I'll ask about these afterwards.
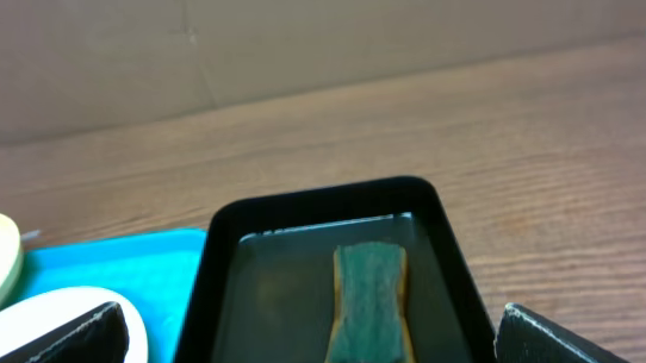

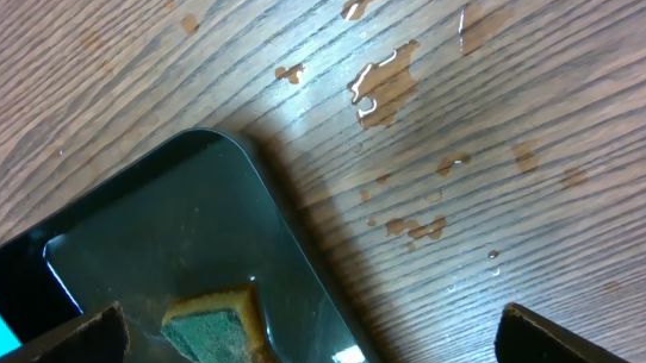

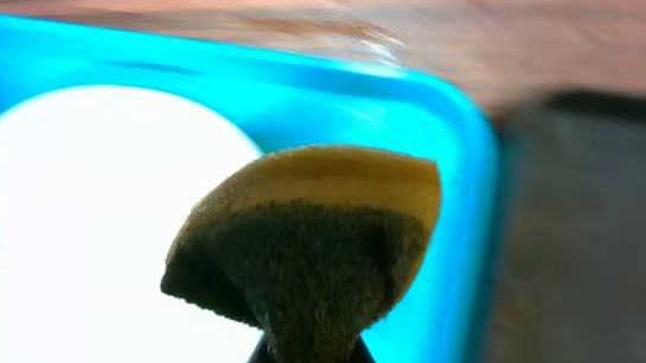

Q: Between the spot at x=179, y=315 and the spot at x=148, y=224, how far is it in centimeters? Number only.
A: 5.7
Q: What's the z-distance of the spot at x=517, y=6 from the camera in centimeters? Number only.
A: 22.0
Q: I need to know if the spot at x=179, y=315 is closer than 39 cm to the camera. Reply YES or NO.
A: YES
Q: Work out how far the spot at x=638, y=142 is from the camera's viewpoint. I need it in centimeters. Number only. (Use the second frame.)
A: 18.8
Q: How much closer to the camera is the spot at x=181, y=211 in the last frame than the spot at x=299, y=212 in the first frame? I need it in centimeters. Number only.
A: 12.9
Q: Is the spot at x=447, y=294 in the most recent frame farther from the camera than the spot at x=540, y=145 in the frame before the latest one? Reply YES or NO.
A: YES
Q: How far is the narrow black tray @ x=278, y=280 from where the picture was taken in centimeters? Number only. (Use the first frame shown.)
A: 31.1
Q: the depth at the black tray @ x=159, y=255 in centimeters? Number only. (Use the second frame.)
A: 23.7
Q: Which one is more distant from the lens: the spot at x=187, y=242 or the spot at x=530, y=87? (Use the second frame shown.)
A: spot at x=187, y=242
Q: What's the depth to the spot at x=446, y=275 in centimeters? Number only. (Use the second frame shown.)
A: 21.8
